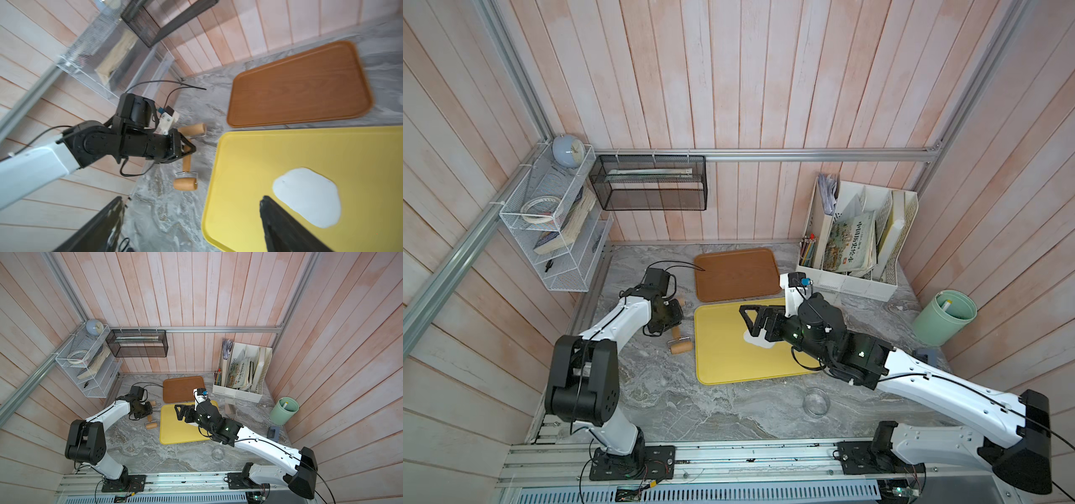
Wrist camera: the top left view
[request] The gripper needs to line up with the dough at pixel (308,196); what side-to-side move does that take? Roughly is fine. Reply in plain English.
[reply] Probably 22 centimetres right.
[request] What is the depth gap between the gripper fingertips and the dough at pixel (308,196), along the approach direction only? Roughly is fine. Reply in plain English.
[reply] About 12 centimetres.
